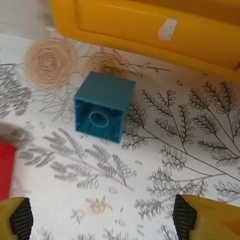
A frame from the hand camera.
Q1. sideways + vertical offset from gripper axis to the blue lego at pixel (104, 107)
Use mm. Tell me briefly.
A1. Move 2 mm to the right and 18 mm up.

Q2. Which way is the yellow bin at pixel (145, 18) from the fingertips, left or right, and how far? Use mm. Reply in plain English.
A2. For the yellow bin at pixel (145, 18): 22 mm to the right.

Q3. How far ahead along the tool axis is the blue lego at pixel (104, 107) from the TCP? Use mm. Tell me briefly.
A3. Estimated 62 mm.

Q4. Ignoring left-right and up-down, how far ahead of the fingers along the gripper's pointing direction is the yellow bin at pixel (145, 18)? Use mm. Tell me briefly.
A4. That'd be 57 mm.

Q5. In the end effector's frame, where vertically is the yellow bin at pixel (145, 18) compared with the gripper's line of pointing? Use mm. Tell me briefly.
A5. Roughly 68 mm up.

